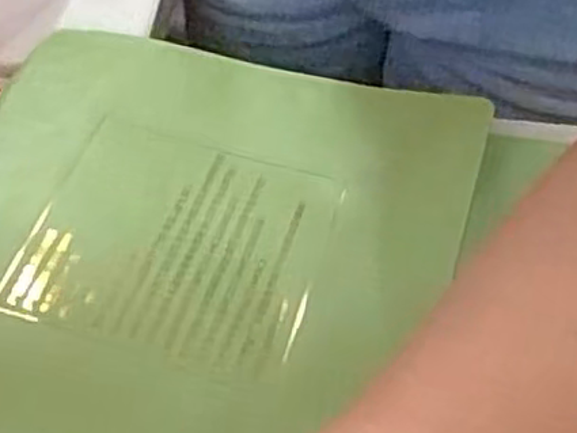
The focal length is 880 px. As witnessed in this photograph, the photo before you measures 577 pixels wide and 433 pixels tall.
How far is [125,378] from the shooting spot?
33.9 cm

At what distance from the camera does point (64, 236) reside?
0.37m

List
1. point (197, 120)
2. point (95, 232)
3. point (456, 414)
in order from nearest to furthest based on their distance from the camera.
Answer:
point (456, 414)
point (95, 232)
point (197, 120)

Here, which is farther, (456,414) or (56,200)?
(56,200)

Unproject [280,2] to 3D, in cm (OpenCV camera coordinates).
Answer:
(-0.5, -12.5, 50.6)

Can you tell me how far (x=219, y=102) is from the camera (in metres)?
0.43

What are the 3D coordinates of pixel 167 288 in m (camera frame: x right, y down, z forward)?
(-0.050, 0.030, 0.363)

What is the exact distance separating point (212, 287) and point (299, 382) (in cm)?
5.6

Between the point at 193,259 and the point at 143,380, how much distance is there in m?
0.06

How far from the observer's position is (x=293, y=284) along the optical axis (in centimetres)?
36.5

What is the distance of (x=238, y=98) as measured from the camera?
0.43 meters

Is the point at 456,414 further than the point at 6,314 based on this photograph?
No

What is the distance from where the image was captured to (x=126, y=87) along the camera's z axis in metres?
0.43

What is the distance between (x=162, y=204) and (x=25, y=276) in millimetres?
67

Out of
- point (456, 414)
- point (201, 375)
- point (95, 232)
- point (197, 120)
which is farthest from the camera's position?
point (197, 120)

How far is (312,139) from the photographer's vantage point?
16.31 inches

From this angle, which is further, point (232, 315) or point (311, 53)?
point (311, 53)

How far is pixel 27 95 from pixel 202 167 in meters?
0.10

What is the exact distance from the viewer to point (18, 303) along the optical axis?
0.35 m

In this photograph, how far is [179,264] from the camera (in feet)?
1.21

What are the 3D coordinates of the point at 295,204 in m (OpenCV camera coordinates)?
(0.003, -0.006, 0.390)

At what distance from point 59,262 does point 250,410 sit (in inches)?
4.03
